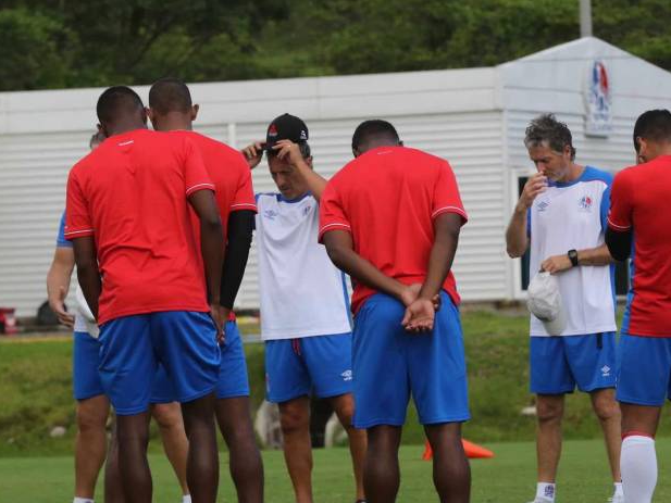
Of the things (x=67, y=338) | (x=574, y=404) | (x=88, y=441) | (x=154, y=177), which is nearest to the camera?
(x=154, y=177)

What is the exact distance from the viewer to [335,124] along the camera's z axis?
227 ft

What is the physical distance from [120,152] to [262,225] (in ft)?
17.9

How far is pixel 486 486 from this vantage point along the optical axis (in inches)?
1034

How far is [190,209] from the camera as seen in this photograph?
16108mm

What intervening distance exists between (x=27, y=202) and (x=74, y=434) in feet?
92.6

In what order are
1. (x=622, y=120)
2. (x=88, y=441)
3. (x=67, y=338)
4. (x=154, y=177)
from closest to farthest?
(x=154, y=177) < (x=88, y=441) < (x=67, y=338) < (x=622, y=120)

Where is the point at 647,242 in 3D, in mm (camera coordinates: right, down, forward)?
(1563, -44, 16660)

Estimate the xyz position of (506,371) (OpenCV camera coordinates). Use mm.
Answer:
(2364, 1656, 46071)

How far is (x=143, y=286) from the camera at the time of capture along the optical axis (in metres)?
15.8

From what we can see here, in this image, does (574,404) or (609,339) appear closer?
(609,339)

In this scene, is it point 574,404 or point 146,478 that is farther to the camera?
point 574,404

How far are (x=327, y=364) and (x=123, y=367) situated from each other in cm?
530

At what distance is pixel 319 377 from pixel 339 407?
437mm

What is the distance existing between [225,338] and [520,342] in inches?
1234

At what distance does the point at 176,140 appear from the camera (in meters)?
16.1

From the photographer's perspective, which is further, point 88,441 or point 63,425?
point 63,425

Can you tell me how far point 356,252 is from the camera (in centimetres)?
1636

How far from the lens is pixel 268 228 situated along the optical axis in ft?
70.0

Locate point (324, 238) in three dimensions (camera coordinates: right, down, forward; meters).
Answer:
(-0.05, -0.06, 16.45)

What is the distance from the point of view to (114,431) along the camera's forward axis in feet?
54.6

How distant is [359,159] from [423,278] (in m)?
0.78

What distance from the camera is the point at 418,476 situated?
28615mm
